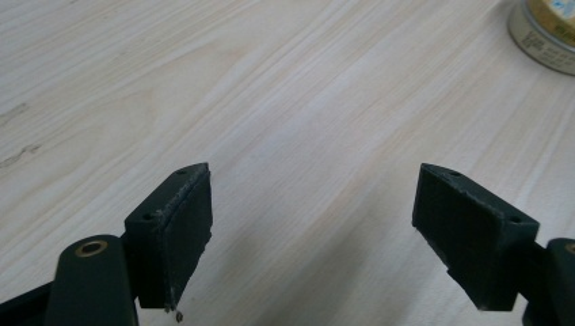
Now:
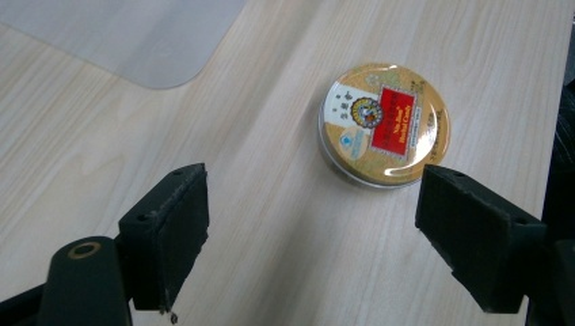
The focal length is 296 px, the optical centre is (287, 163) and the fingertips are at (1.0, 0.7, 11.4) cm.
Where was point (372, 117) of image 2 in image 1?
out of view
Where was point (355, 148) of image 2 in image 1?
[567, 11]
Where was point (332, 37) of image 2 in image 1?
out of view
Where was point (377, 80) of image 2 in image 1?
out of view
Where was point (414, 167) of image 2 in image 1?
out of view
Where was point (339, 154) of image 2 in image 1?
[550, 11]
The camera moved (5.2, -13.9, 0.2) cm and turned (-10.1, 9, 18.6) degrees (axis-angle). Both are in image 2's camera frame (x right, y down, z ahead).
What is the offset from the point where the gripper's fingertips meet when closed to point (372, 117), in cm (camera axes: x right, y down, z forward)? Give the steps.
Match in image 1: out of view, so can't triangulate
Depth by eye ≈ 15.6 cm
Right of the camera = (x - centre x) × depth / focal length = (372 - 287) × 15.6 / 296 = 4.5 cm
Down from the camera = (y - centre y) × depth / focal length = (117 - 163) × 15.6 / 296 = -2.4 cm
From the fingertips = (right, down, depth) - fingertips = (4.5, -2.4, 15.6) - (1.0, 0.7, 11.4) = (3.5, -3.1, 4.2) cm
Between the fingers? no
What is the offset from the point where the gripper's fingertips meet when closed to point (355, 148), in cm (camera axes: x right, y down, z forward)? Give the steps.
Match in image 1: (567, 11)
Lens distortion: small
Corrected for the turn = (567, 11) rotated by (10.1, -9, -18.6) degrees = (451, -117)
Shift in y = -117 - 148 = -265 px
Pixels from centre = -117 - 163 = -280 px
Depth = (focal length × move down - pixels from centre × move ahead) / shift = (296 × (-13.9) - (-280) × 0.2) / (-265) = (-4114.4 - (-56)) / (-265) = -4058.4 / (-265) = 15.3 cm
Right of the camera = (x - centre x) × depth / focal length = (355 - 287) × 15.3 / 296 = 3.5 cm
Down from the camera = (y - centre y) × depth / focal length = (148 - 163) × 15.3 / 296 = -0.8 cm
From the fingertips = (right, down, depth) - fingertips = (3.5, -0.8, 15.3) - (1.0, 0.7, 11.4) = (2.5, -1.5, 3.9) cm
Between the fingers? no
